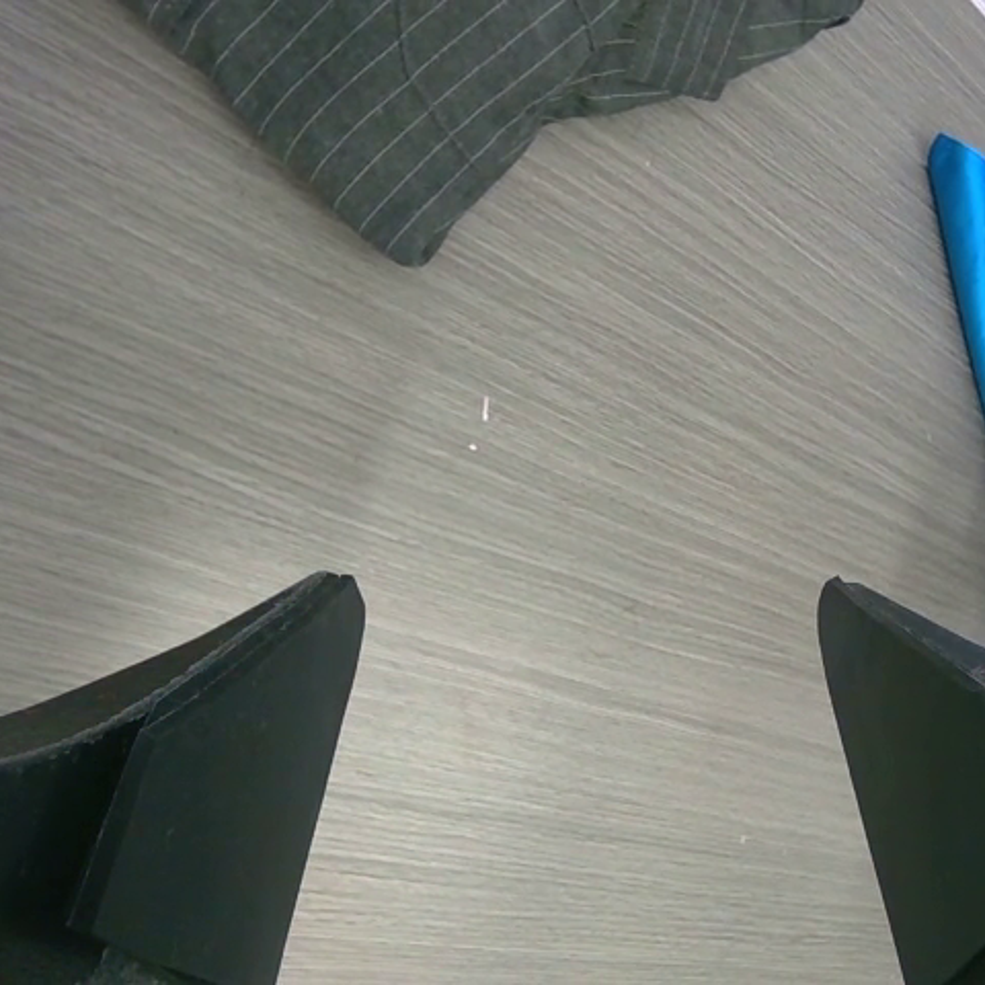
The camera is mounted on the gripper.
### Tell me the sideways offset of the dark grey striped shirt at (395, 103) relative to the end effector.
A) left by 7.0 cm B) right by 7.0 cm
A)

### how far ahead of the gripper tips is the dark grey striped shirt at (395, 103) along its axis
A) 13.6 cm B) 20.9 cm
B)

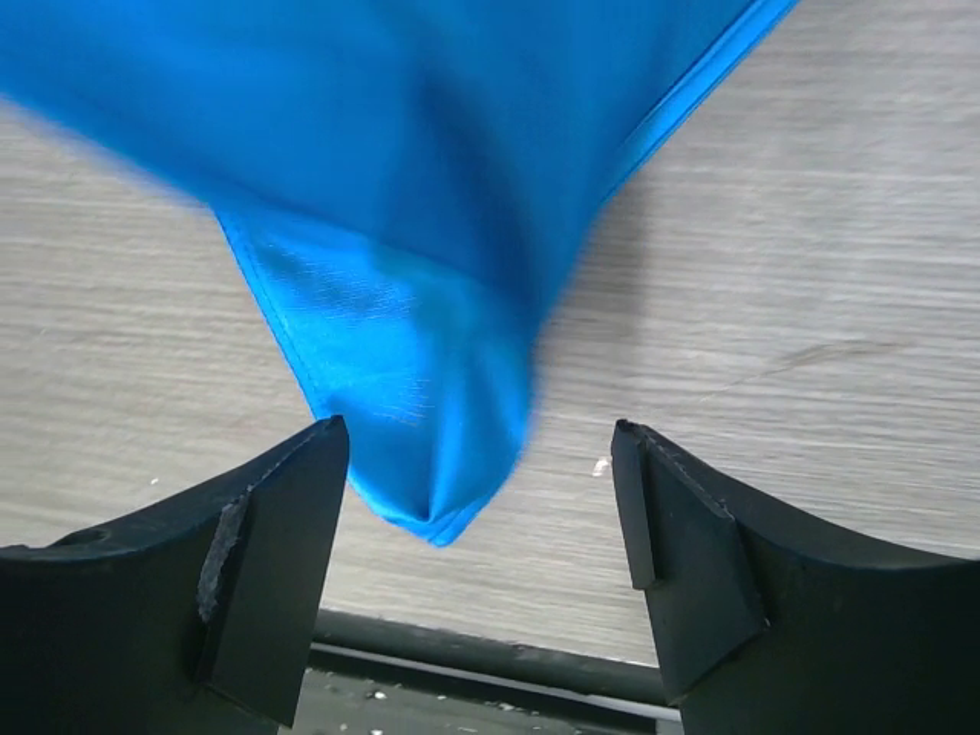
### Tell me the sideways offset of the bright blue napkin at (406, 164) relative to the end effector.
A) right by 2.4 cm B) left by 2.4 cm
B)

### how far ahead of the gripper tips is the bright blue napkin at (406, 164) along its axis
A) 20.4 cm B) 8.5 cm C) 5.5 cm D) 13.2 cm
B)

